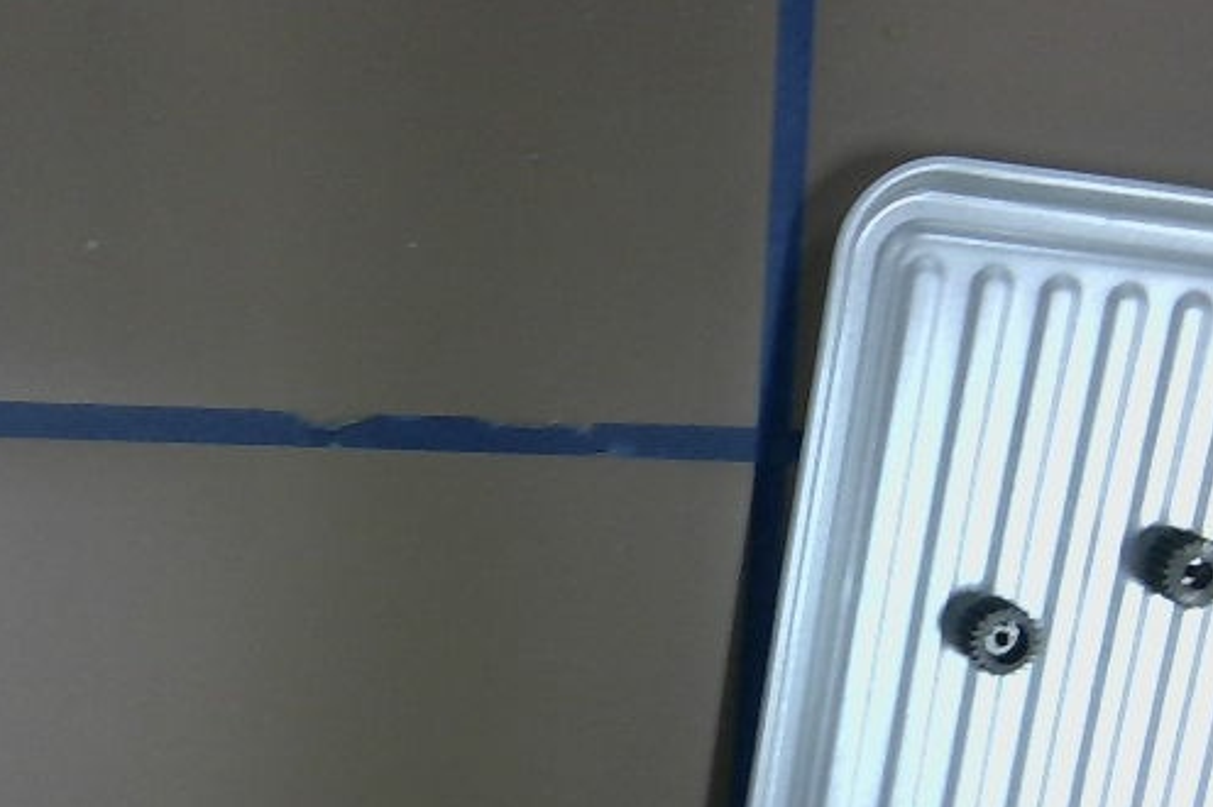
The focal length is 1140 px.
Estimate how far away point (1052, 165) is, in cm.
31.7
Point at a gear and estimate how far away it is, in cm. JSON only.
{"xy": [1179, 563], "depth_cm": 32.6}
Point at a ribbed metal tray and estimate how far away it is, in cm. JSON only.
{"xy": [1072, 365], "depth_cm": 32.6}
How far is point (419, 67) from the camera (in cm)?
30.0
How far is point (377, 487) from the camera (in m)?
0.320
